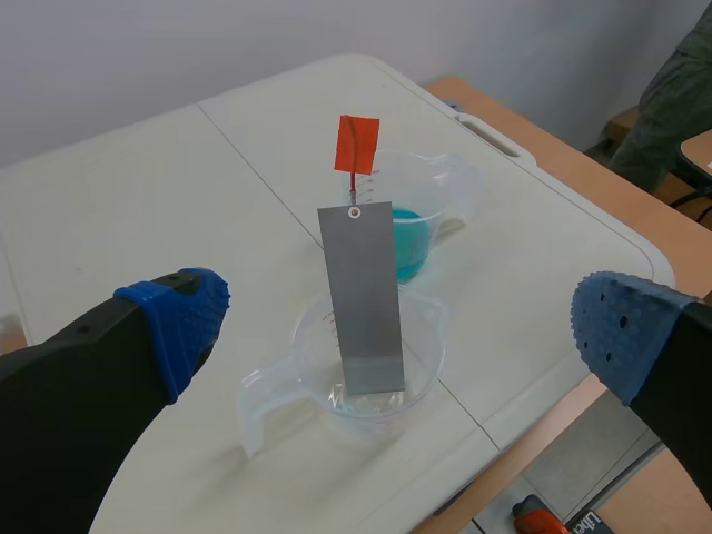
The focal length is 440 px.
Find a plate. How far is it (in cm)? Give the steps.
Pixel: (358, 296)
Edge pixels: (332, 303), (397, 296)
Span in pixels = √((397 - 332)² + (303 - 296)²) = 65 px
Real span ≈ 4.4 cm
Depth = focal length × real span / span in pixels = 440 × 4.4 / 65 = 29.8 cm
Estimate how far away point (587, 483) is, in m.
0.986
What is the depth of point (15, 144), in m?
0.612
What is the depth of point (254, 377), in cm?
33.2
